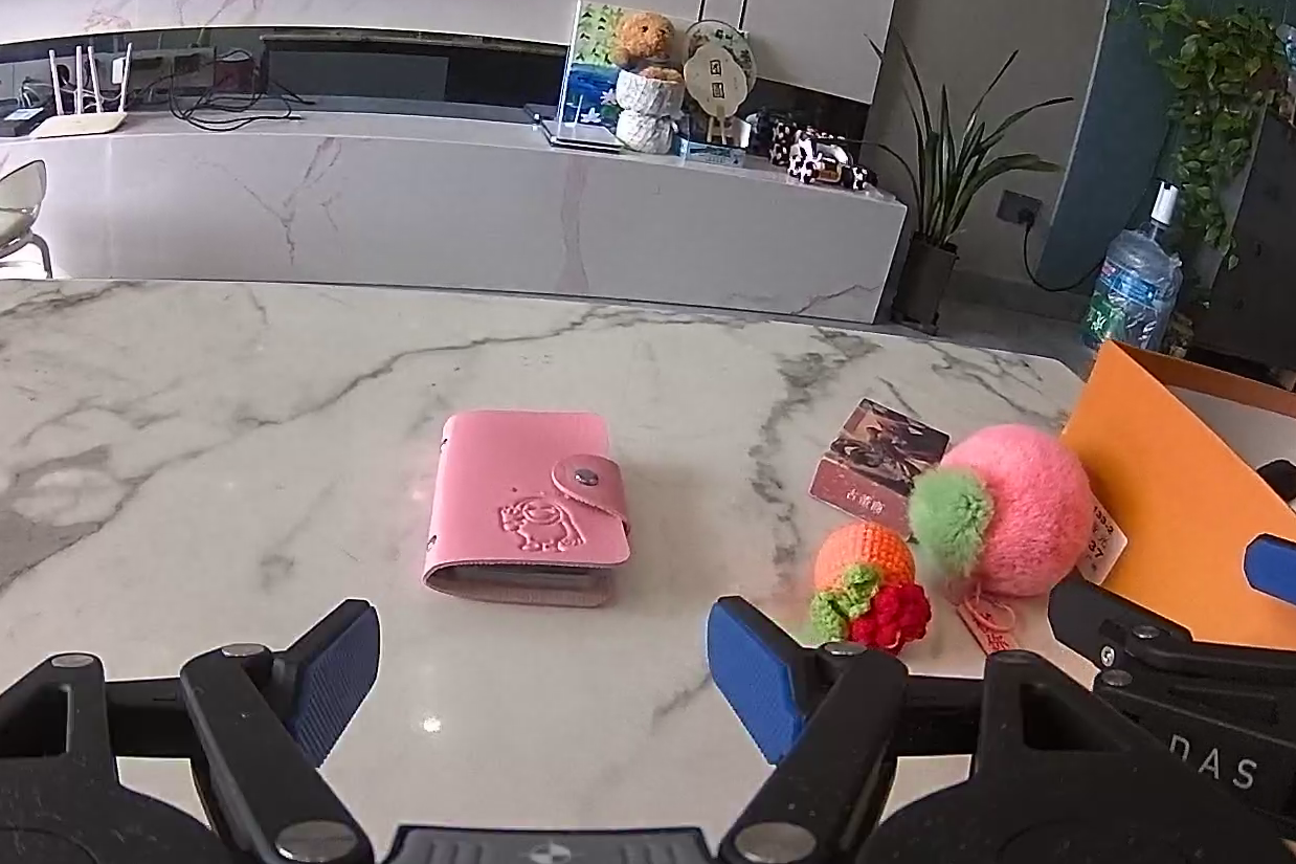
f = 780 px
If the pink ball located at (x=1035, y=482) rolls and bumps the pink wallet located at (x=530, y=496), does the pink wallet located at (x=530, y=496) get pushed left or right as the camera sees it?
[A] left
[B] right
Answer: A
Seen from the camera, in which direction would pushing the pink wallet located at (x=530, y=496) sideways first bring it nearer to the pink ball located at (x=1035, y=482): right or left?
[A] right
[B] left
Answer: A
